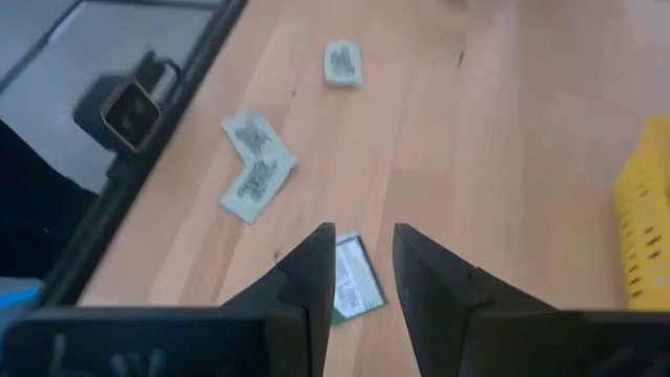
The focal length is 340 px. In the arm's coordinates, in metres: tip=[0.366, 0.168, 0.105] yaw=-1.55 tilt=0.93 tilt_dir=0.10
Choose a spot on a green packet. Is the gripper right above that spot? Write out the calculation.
Green packet: pixel (359, 292)
Spot straight below the gripper: (370, 317)
Error right in the image ≈ -0.007 m
Error up in the image ≈ 0.014 m
Image right, in the arm's axes = (cos(yaw), sin(yaw)) = (cos(-1.55), sin(-1.55)) = (0.021, -1.000)
Image up, in the arm's axes = (-sin(yaw), cos(yaw)) = (1.000, 0.021)
Move = error right × image right + error up × image up = -0.007 × (0.021, -1.000) + 0.014 × (1.000, 0.021) = (0.014, 0.007) m
Goal = tip + move = (0.366, 0.168) + (0.014, 0.007) = (0.380, 0.175) m
Distance to move = √(0.014² + 0.007²) = 0.016 m
Lined up (within 0.02 m)? 0.016 < 0.02, so yes
